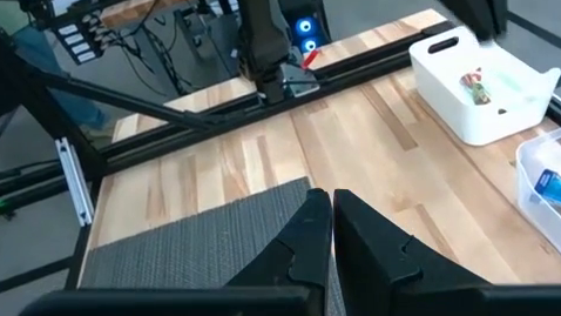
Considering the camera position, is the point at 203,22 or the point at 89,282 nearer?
the point at 89,282

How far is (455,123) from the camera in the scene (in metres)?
0.54

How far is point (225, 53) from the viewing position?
8.124 ft

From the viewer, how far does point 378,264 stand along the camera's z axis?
0.218 ft

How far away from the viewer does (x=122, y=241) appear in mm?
606

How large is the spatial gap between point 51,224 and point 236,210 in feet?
6.22

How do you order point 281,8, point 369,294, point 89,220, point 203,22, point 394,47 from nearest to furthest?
point 369,294 < point 89,220 < point 394,47 < point 281,8 < point 203,22

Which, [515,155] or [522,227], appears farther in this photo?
[515,155]

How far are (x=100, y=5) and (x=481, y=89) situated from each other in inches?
61.70

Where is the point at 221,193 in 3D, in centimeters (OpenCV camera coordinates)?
(-9.3, 5.6, 61.8)

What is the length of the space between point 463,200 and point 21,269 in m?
2.09

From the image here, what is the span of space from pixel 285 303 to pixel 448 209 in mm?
491

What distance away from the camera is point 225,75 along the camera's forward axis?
94.89 inches

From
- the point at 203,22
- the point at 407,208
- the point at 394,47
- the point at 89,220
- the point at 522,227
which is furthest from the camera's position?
the point at 203,22

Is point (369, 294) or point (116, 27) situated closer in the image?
point (369, 294)

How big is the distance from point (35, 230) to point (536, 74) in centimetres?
232.6

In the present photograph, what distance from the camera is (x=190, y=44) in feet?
9.35

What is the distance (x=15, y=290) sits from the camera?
5.908ft

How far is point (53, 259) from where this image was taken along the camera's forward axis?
6.174 ft

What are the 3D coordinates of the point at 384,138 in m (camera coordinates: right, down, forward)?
(0.165, -0.032, 0.597)

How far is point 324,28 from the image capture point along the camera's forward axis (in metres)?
2.06

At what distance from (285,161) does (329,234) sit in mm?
548

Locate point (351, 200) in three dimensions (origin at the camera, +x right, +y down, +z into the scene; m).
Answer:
(0.018, 0.011, 0.096)
